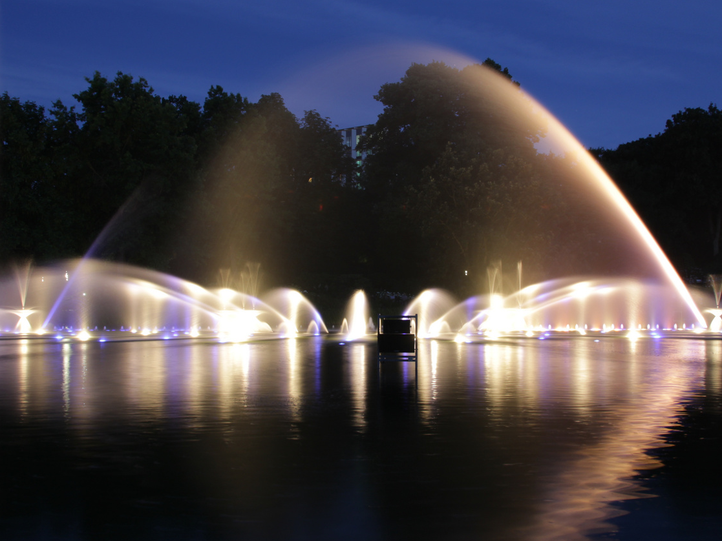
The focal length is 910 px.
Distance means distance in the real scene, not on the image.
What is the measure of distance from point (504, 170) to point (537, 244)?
6.19 m

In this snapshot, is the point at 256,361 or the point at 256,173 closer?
the point at 256,361

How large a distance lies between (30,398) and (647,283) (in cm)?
6811

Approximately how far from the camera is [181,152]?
59.5 meters

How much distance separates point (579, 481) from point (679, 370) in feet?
47.6

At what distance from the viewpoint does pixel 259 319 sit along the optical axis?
64.1 meters

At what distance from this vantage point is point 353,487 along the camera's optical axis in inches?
321

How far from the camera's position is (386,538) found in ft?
21.2

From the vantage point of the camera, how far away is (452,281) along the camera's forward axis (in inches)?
2722

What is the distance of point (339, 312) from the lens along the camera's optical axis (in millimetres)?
70656

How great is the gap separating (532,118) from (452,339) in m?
43.4

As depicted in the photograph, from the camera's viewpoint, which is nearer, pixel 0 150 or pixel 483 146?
pixel 0 150

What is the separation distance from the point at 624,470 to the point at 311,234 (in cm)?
7153

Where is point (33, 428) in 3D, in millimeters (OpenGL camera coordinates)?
(-4264, -2062, -11930)

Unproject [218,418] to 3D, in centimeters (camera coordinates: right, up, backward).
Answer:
(-200, -208, -1286)

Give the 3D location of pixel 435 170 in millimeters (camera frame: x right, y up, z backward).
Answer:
(5716, 7605, -69183)

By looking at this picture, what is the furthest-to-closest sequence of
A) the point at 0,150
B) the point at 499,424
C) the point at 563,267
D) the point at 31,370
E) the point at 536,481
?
the point at 563,267 → the point at 0,150 → the point at 31,370 → the point at 499,424 → the point at 536,481

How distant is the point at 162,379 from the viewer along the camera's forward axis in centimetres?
1929

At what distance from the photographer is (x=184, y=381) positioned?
18779 millimetres

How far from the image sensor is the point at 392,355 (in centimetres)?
2553

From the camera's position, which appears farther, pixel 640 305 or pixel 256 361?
pixel 640 305

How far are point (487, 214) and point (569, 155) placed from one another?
1787cm

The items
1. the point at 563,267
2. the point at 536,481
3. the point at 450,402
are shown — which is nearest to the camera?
the point at 536,481
